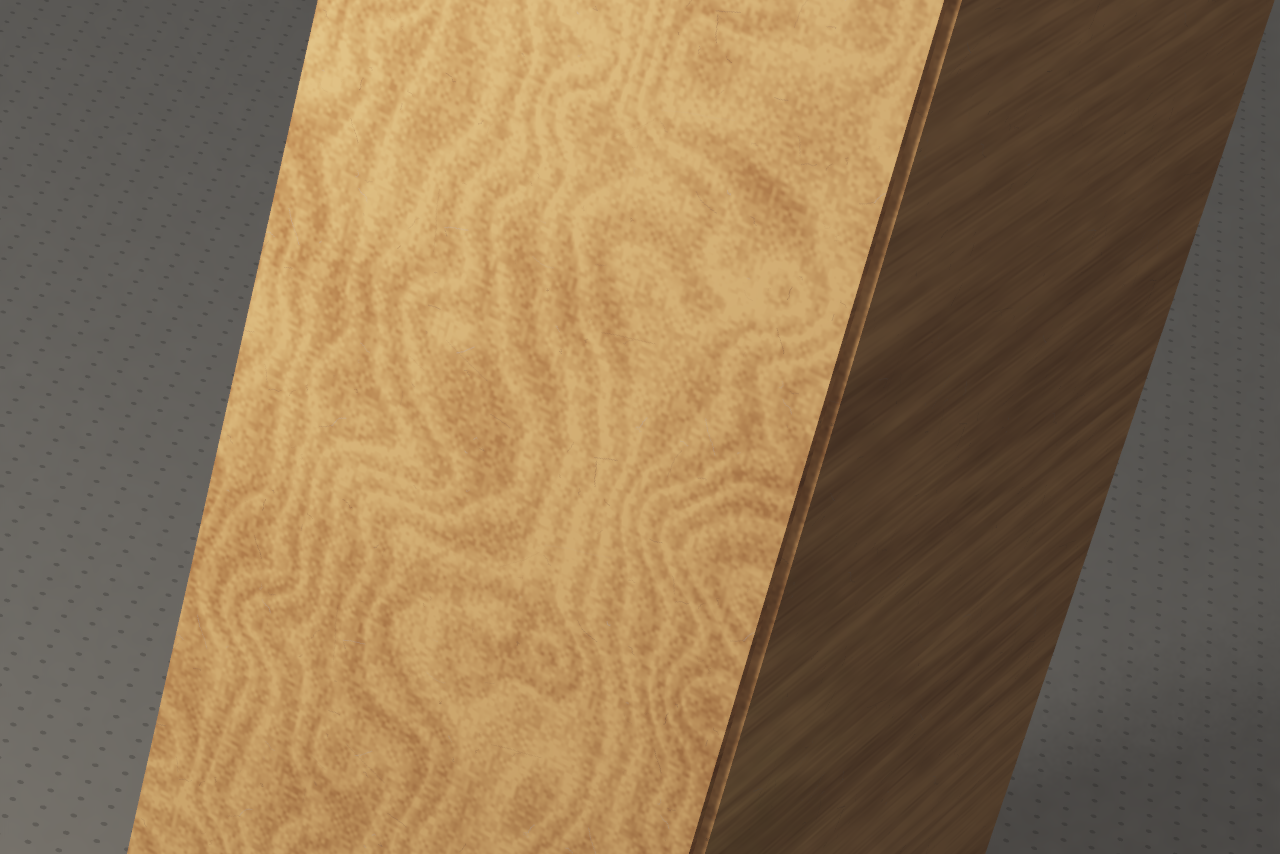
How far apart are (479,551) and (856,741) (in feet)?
0.512

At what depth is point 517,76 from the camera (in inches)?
49.31

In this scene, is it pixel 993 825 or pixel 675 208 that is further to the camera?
pixel 993 825

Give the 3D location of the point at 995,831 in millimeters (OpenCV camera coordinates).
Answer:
(148, 168, 1870)

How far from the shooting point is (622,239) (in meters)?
1.253

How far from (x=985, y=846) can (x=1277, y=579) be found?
543mm

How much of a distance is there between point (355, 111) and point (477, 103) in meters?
0.042

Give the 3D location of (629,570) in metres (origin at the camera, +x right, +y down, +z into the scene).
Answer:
(-0.003, 0.041, 1.290)

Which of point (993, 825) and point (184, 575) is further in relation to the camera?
point (184, 575)

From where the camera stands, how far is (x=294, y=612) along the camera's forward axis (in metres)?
1.357

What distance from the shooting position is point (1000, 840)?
73.44 inches

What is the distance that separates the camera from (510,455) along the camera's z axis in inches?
51.07

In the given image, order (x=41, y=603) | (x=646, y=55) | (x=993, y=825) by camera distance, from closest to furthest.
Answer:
1. (x=646, y=55)
2. (x=993, y=825)
3. (x=41, y=603)

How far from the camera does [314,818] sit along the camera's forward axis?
138.0 centimetres

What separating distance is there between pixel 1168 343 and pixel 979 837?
29.35 inches

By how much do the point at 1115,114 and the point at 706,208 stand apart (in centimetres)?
16.9

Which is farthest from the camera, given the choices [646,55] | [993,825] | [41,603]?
[41,603]

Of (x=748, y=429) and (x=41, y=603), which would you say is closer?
(x=748, y=429)

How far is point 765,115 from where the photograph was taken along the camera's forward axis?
47.89 inches

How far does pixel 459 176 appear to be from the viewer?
4.178ft

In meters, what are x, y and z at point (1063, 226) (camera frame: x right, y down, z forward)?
(0.127, -0.060, 1.350)

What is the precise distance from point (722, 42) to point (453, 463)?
0.166 metres

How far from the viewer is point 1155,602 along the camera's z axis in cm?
206.6
